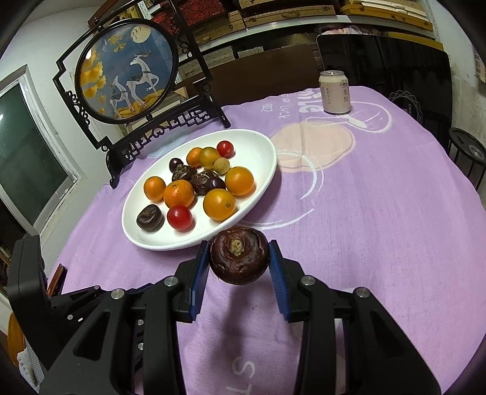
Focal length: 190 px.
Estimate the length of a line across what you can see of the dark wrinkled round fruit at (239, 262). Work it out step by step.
Real size ≈ 3.8 cm
Edges: (239, 226), (239, 285)
Size in the image = 285 - 226 = 59 px
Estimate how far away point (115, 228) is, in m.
0.29
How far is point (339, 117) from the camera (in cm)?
31.1
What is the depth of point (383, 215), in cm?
14.9
